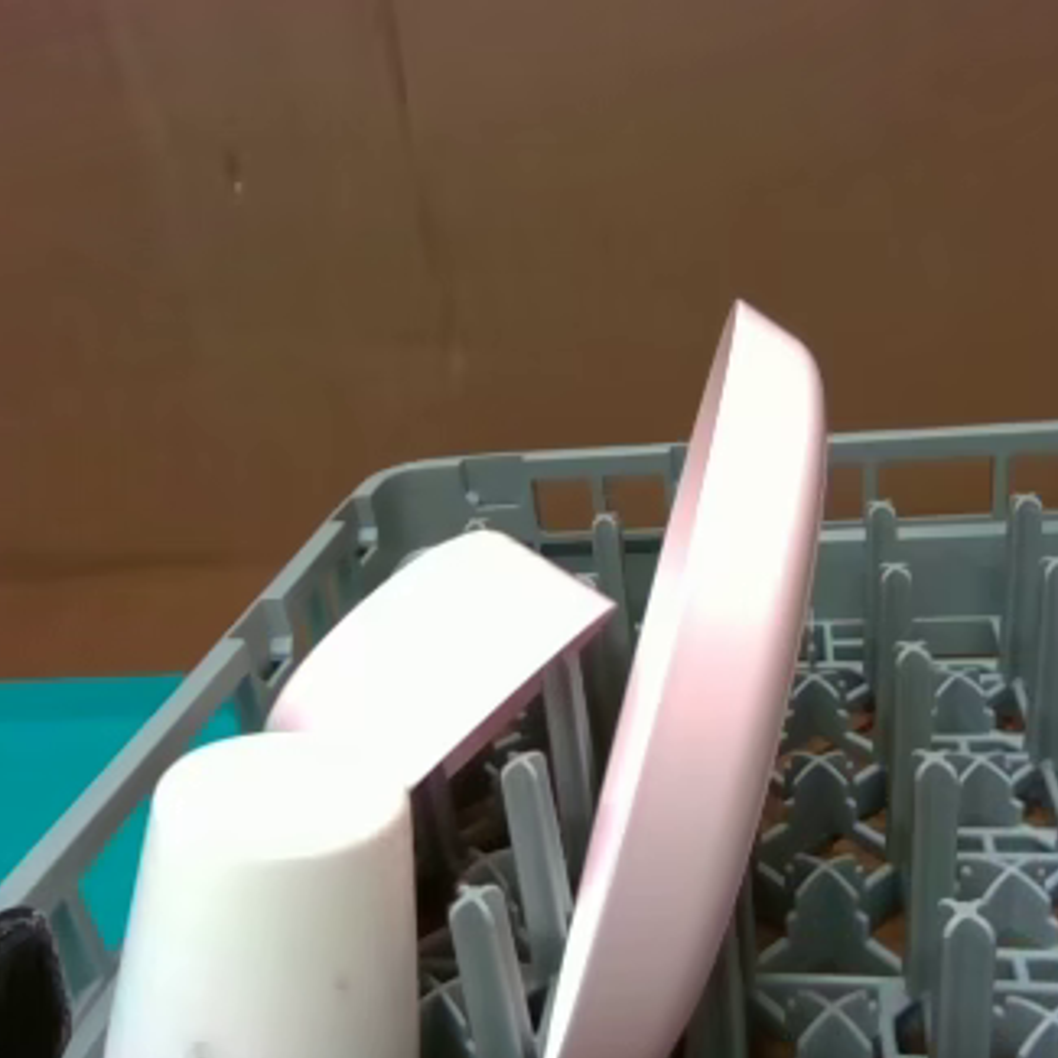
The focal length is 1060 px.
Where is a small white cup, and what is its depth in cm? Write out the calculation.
Location: (265, 974)
Endpoints: (126, 947), (416, 956)
Size in the image = √((416 - 126)² + (956 - 947)²) = 290 px
True size ≈ 6.3 cm
Depth = focal length × true size / size in the image = 1060 × 6.3 / 290 = 23.0 cm
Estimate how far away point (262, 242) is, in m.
0.575
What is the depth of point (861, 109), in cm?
50.3
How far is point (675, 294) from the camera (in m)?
0.554
